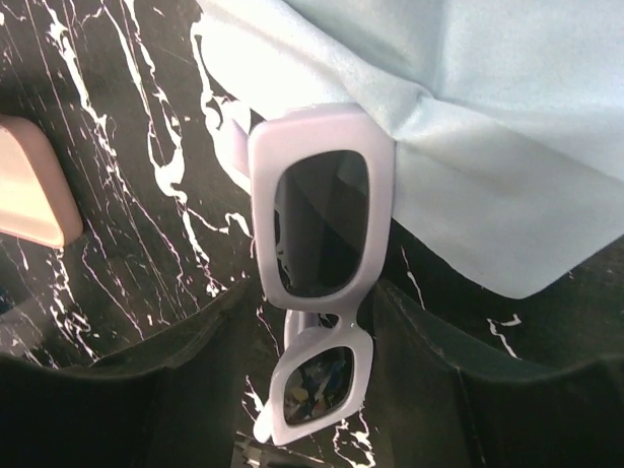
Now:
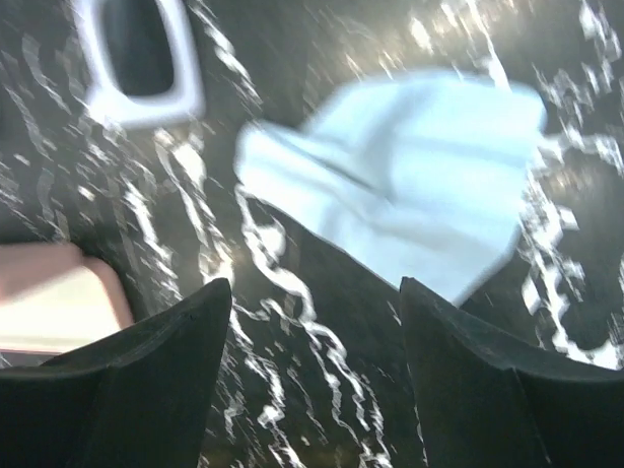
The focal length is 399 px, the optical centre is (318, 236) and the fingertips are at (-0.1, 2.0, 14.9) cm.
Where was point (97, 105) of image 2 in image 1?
out of view
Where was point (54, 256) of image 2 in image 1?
out of view
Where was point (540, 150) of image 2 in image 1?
out of view
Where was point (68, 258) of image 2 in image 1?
out of view
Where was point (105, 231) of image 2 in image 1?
[34, 84]
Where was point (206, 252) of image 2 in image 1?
[156, 132]
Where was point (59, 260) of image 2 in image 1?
out of view
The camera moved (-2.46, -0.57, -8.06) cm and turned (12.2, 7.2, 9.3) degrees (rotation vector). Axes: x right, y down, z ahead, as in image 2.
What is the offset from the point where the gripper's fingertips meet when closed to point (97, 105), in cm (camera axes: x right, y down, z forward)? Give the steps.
In image 1: out of view, so can't triangulate
Depth ≈ 22.4 cm
Right of the camera ≈ -12.5 cm
Down from the camera ≈ -7.5 cm
Offset = (right, down, depth) - fingertips = (-12.5, -7.5, 22.4) - (-0.1, 2.0, 14.9) = (-12.4, -9.5, 7.5) cm
Between the fingers? no
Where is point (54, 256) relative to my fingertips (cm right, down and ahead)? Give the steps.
In image 1: out of view, so can't triangulate
Depth ≈ 22.6 cm
Right of the camera ≈ -15.1 cm
Down from the camera ≈ 1.1 cm
Offset = (right, down, depth) - fingertips = (-15.1, 1.1, 22.6) - (-0.1, 2.0, 14.9) = (-15.0, -0.9, 7.7) cm
Between the fingers? no
